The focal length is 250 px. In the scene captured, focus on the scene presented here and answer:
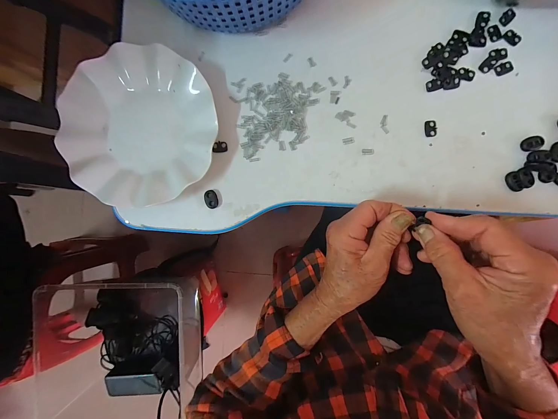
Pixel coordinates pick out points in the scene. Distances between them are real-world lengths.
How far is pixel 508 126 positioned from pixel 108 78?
45.9cm

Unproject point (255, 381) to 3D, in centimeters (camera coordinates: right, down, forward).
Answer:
(-2.7, 19.7, 29.2)

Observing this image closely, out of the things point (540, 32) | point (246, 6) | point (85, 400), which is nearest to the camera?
point (246, 6)

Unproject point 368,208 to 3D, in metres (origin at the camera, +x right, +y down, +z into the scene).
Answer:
(0.086, 0.000, 0.243)

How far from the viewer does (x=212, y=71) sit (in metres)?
0.305

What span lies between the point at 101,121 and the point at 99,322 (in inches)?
20.27

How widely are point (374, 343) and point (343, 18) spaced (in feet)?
1.327

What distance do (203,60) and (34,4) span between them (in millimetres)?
304

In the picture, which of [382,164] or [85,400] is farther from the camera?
[85,400]

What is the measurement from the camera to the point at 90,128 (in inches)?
12.05

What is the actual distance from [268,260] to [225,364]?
0.638 meters

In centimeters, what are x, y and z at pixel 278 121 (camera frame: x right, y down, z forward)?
(-0.1, -10.2, 29.5)

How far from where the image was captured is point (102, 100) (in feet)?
1.012

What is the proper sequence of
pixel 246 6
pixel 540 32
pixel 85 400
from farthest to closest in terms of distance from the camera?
pixel 85 400 > pixel 540 32 > pixel 246 6

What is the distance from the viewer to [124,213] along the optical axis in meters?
0.306

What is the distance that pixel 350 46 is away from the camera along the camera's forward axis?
11.56 inches

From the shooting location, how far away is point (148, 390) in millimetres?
592

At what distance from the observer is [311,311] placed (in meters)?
0.266

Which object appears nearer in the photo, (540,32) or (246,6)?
(246,6)

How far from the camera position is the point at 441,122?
0.927 feet

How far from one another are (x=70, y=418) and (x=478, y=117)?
1244 mm

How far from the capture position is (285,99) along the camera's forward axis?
0.296 meters

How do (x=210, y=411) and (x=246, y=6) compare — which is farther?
(x=210, y=411)
